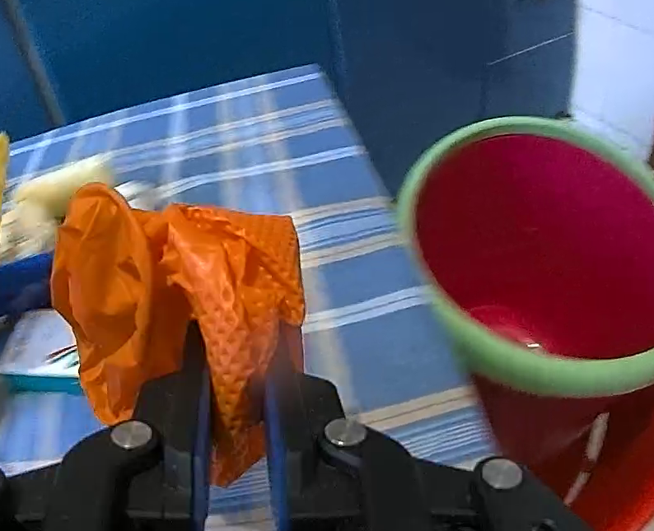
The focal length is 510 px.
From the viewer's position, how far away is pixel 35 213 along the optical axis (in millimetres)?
317

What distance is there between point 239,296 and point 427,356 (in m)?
0.171

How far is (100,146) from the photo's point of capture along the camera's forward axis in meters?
0.444

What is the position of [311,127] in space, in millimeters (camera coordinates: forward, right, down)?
(420, -11, -117)

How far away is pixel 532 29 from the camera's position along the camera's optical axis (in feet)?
3.429

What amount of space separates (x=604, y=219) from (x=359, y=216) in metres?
0.247

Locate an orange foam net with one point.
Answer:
(240, 288)

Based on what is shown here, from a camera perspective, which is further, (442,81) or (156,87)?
(442,81)

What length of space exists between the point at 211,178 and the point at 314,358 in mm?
188

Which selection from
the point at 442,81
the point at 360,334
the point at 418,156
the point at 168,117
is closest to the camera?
the point at 360,334

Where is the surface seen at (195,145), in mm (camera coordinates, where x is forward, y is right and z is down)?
(421, -113, -104)

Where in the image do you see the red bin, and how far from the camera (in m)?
(561,263), 0.473 m

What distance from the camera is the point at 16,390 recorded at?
25.1cm

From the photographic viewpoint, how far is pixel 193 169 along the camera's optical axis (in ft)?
1.290

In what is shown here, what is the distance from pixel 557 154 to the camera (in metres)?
0.408

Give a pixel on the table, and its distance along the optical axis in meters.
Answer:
[281,123], 0.429 meters

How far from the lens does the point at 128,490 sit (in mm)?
66

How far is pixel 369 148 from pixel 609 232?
632 mm

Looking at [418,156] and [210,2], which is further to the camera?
[418,156]

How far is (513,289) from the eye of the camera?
52.7 centimetres
